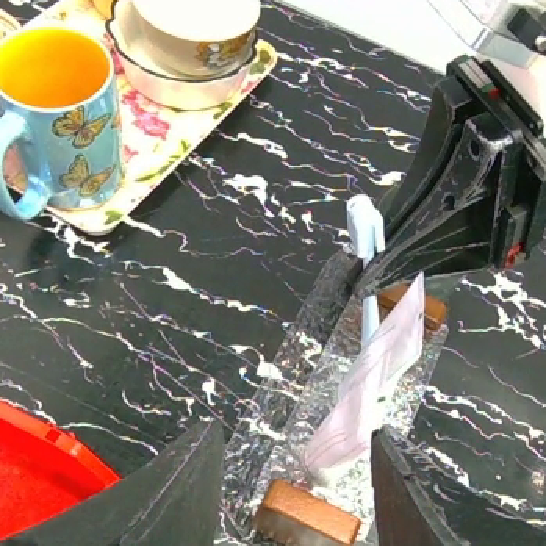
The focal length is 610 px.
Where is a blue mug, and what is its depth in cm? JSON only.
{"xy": [55, 80], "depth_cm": 46.8}
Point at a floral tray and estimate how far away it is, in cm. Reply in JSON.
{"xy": [163, 135], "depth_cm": 56.7}
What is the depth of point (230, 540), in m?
0.426
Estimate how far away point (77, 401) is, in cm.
45.0
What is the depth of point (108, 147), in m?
0.472
